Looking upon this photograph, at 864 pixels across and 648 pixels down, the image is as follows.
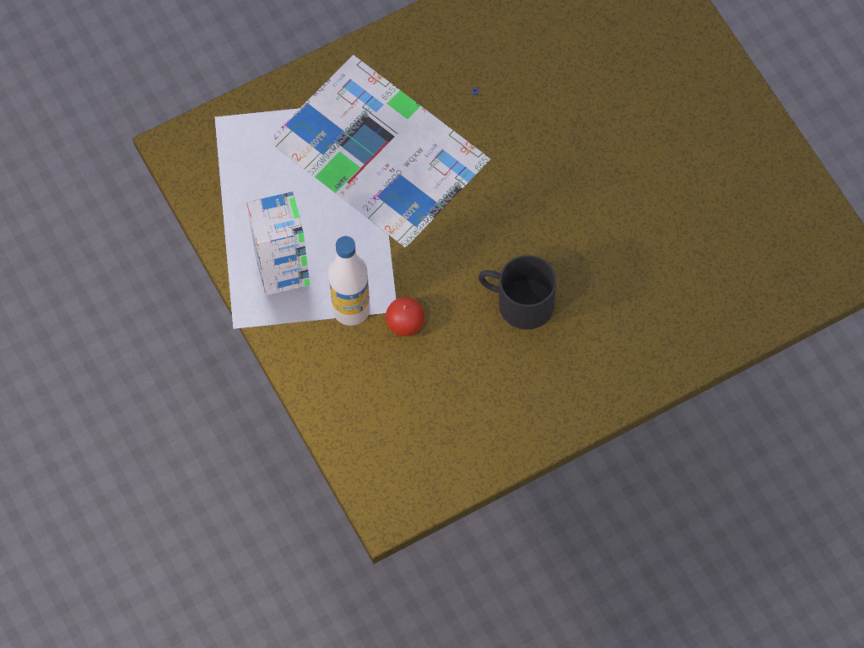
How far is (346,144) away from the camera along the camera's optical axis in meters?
4.496

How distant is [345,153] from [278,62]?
93.4cm

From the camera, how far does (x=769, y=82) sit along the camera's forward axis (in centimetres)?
535.1

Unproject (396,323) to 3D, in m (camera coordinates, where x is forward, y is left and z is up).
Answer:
(4.315, 0.055, 0.001)

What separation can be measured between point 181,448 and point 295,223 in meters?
0.945

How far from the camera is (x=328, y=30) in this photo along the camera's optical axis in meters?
5.408

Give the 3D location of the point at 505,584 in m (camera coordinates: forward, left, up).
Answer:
(4.943, -0.132, -0.464)

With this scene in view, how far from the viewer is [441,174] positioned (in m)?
4.473

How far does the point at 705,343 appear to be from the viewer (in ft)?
14.262

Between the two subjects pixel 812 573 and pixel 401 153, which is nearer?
pixel 401 153

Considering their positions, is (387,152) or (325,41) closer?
(387,152)

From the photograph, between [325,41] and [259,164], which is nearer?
[259,164]

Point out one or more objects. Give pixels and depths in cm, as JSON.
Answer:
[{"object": "mug", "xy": [524, 291], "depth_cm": 438.3}]

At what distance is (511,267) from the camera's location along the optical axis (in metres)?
4.333

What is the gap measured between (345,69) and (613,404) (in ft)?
2.402

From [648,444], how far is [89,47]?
1.351 metres

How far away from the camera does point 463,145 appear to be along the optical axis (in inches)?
176.91

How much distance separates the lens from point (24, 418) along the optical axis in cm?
508.3
